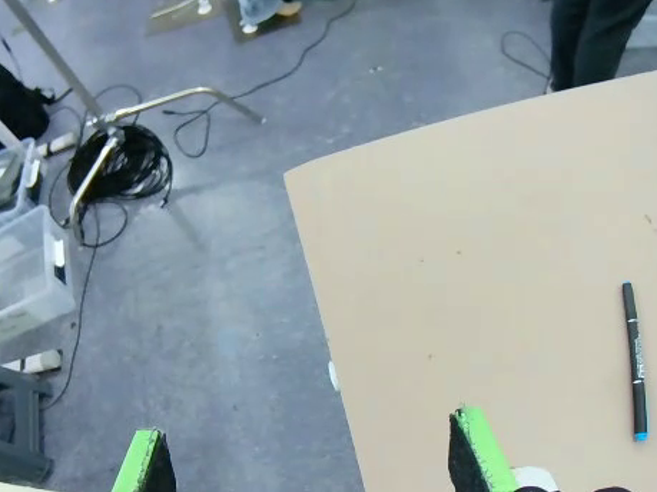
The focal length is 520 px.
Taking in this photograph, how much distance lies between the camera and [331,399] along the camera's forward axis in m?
1.287

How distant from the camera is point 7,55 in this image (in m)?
2.547

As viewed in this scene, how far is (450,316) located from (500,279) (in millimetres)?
55

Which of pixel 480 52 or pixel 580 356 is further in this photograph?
pixel 480 52

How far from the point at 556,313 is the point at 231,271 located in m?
1.214

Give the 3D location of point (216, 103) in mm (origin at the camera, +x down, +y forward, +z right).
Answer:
(-541, 1873, -411)

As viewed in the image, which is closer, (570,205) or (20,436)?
(570,205)

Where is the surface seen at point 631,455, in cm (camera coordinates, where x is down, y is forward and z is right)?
(15.5, 33.2, 24.0)

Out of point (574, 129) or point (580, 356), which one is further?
point (574, 129)

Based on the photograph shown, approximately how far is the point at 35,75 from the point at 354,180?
2.557 m

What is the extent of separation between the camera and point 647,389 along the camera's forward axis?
1.158 feet

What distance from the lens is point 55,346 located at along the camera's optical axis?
1.510m

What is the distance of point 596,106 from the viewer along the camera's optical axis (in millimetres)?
490

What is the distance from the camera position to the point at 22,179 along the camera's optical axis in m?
1.692

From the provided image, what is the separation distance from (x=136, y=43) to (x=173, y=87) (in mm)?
474

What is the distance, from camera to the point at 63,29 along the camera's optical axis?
2.487 metres

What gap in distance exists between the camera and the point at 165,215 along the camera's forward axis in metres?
1.665
